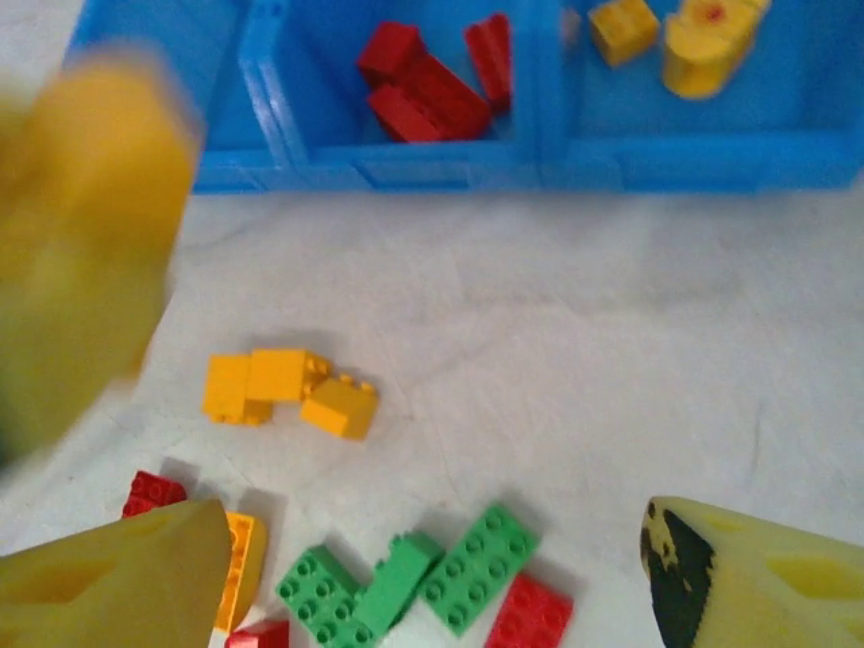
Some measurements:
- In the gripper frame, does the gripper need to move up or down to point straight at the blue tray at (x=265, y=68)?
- Up.
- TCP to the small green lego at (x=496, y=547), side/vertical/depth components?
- Right 0.034 m, down 0.152 m, forward 0.128 m.
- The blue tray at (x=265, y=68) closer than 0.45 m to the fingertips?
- Yes.
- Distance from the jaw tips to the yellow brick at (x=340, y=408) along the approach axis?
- 0.188 m.
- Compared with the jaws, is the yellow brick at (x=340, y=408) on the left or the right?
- Left.
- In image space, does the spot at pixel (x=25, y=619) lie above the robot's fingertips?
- No.
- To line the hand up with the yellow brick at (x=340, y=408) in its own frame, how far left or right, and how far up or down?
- Left 0.052 m, down 0.107 m.
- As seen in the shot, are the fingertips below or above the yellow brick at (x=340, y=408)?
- Below.
